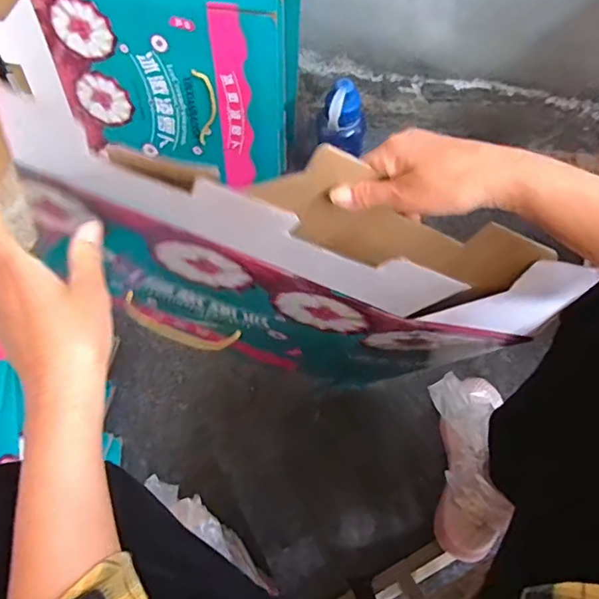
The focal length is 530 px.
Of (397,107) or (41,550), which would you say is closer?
(41,550)

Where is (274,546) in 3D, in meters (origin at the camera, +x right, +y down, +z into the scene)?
(-0.034, 0.328, 0.711)

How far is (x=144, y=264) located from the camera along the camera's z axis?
51.8 cm

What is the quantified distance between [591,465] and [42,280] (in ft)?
1.62

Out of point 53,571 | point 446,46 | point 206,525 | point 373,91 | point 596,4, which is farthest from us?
point 373,91

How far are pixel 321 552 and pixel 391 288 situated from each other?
0.46 metres

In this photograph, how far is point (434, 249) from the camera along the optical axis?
41.5 centimetres

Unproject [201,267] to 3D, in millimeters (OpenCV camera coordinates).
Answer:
(-89, -29, 477)

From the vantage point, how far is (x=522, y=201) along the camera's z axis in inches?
12.83

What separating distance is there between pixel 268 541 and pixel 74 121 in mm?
760

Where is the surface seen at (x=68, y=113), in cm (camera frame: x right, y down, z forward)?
(-40.9, -32.9, 92.3)

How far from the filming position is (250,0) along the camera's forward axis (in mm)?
695

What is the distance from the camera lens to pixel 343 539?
713 millimetres

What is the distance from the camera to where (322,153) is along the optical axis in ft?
1.21

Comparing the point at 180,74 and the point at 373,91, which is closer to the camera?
the point at 180,74

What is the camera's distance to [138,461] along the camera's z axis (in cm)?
76.4

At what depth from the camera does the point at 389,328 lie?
19.20 inches

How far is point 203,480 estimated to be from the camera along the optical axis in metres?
0.75

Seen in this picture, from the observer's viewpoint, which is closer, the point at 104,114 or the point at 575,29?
the point at 575,29

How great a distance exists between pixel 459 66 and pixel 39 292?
2.561ft

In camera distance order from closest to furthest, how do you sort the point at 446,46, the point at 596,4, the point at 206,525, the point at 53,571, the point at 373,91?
the point at 53,571 < the point at 206,525 < the point at 596,4 < the point at 446,46 < the point at 373,91

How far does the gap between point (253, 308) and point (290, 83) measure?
0.46 meters

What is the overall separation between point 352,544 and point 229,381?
288 millimetres
